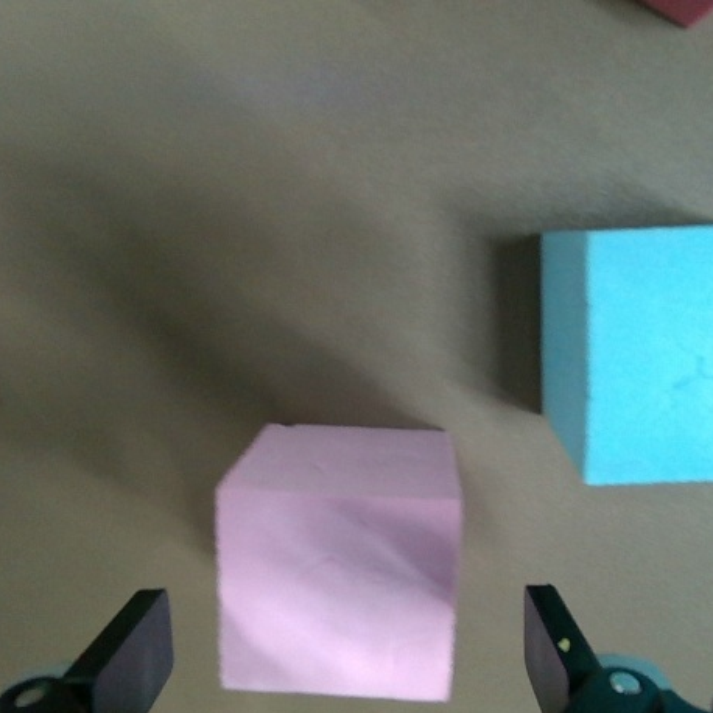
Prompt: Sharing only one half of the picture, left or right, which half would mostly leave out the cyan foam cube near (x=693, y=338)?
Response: left

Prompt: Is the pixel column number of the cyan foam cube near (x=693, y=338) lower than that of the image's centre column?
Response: no

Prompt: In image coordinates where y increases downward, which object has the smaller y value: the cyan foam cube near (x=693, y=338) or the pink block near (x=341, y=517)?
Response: the cyan foam cube

